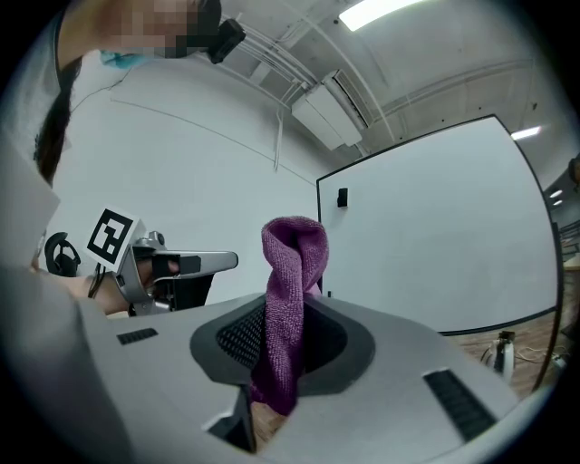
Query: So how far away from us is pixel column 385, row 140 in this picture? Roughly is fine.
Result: Around 219 centimeters
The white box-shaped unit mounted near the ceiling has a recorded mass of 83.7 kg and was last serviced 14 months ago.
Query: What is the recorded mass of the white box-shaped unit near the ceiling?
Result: 83.7 kg
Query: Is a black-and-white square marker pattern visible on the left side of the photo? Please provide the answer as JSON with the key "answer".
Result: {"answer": "yes"}
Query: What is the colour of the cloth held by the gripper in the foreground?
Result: The cloth is purple.
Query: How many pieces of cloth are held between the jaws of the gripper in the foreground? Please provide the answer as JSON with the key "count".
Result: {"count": 1}
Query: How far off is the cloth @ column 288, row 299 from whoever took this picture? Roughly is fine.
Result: Around 8 centimeters
